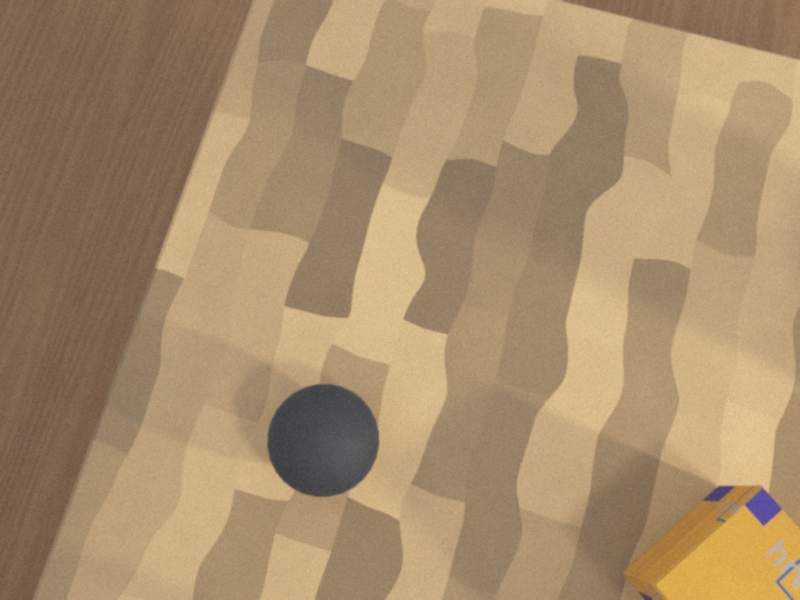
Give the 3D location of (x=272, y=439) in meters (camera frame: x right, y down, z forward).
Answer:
(-0.044, 0.048, 0.274)

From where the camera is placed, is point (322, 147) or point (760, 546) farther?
point (322, 147)

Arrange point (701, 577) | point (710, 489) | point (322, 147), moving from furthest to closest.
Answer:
1. point (322, 147)
2. point (710, 489)
3. point (701, 577)

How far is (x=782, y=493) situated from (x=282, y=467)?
0.610ft

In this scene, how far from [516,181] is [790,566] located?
6.72 inches

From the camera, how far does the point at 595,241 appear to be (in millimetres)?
322

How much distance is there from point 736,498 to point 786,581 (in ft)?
0.10

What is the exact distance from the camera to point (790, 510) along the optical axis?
0.30 m

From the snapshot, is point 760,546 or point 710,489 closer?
point 760,546

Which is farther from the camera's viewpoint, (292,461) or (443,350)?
(443,350)

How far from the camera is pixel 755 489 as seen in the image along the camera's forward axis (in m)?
0.26

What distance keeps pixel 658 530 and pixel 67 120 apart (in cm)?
109.6

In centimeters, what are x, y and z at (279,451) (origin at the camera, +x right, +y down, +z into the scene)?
(-4.1, 5.1, 27.0)

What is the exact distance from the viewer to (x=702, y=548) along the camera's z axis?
259mm

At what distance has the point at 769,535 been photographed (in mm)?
260

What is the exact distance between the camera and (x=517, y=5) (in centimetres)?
34.6

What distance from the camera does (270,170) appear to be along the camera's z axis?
330mm

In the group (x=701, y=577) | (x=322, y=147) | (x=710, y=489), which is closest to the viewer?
(x=701, y=577)

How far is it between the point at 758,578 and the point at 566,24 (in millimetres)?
230

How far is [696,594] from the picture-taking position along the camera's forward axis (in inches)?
10.06

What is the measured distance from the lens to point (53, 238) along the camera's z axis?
1120mm

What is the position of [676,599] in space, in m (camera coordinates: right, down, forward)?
(0.088, 0.096, 0.255)

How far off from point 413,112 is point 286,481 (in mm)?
160
